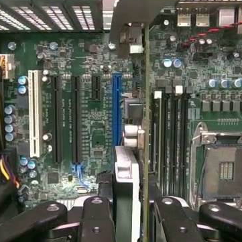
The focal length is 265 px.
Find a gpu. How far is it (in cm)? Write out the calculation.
Location: (128, 202)
Endpoints: (113, 200), (139, 198)
Size in the image = sqrt((139 - 113)**2 + (200 - 198)**2) = 26 px
Physical size ~ 1.2 cm
Depth = focal length * physical size / size in the image = 265 * 1.2 / 26 = 12.2 cm
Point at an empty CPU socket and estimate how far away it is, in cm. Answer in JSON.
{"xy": [226, 172], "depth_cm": 27.7}
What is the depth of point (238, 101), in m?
0.27
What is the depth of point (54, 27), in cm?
24.0
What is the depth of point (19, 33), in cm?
26.4
